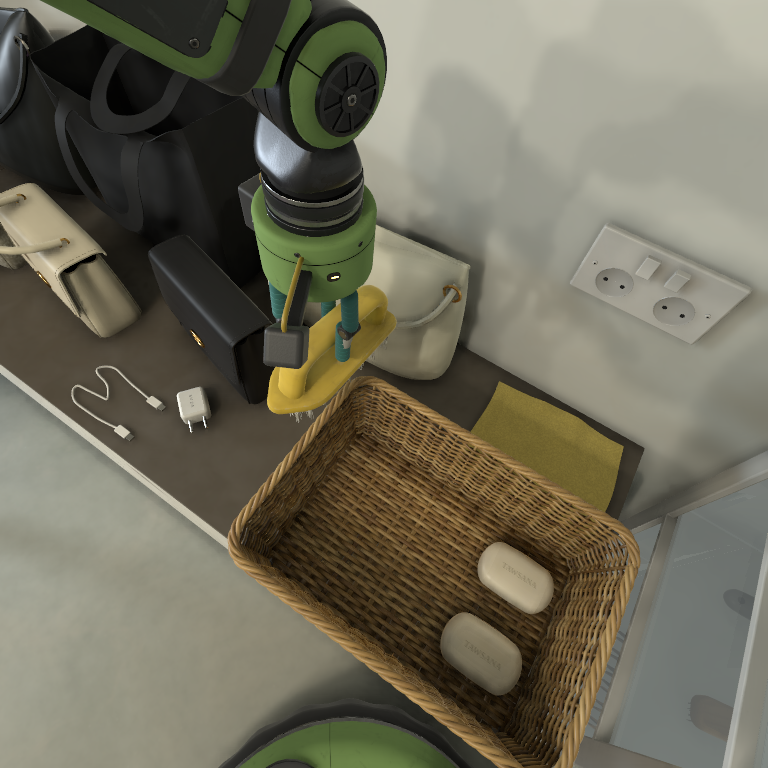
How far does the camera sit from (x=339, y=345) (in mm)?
406

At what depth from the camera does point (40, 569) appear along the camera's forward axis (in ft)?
3.231

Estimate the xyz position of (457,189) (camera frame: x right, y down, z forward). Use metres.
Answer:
(0.086, -0.227, 0.537)

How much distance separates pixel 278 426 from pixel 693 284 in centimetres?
51.3

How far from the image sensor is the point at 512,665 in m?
0.481

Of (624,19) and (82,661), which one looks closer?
(624,19)

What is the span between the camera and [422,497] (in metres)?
0.597

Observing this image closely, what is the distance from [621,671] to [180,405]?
0.666 metres

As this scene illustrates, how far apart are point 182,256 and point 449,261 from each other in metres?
0.337

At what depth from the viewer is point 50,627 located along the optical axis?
36.74 inches

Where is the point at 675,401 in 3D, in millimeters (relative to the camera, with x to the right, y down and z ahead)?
(367, 22, 580)

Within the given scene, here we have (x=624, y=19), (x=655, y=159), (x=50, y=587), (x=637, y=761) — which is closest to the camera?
(x=624, y=19)

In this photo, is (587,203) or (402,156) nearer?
(587,203)

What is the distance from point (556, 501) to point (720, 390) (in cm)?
23.6

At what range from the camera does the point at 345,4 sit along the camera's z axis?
0.657ft

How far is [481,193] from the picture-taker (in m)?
0.523

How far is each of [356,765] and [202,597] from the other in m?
0.474

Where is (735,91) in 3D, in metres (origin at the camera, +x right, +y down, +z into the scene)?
(0.261, -0.218, 0.343)

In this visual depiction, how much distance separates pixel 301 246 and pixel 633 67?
31.1cm

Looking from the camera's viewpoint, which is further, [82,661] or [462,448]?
[82,661]

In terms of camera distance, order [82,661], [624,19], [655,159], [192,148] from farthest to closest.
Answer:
1. [82,661]
2. [192,148]
3. [655,159]
4. [624,19]

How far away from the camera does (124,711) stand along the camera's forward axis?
874mm

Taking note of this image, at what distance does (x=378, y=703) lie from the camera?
0.911 m
